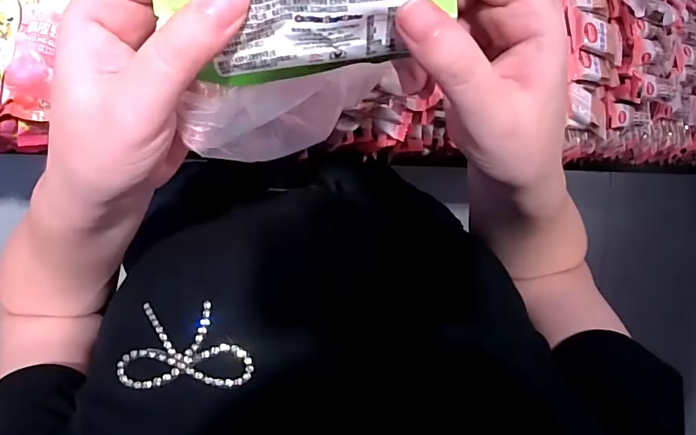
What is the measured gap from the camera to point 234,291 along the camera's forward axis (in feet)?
0.754

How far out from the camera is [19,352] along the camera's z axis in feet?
0.747

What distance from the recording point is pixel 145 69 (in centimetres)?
12.3

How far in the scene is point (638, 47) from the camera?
340 mm

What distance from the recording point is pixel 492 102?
14.9 cm

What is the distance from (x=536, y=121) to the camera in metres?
0.161

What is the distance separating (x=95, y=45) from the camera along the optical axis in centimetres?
13.1

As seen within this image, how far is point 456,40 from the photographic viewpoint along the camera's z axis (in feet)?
0.457
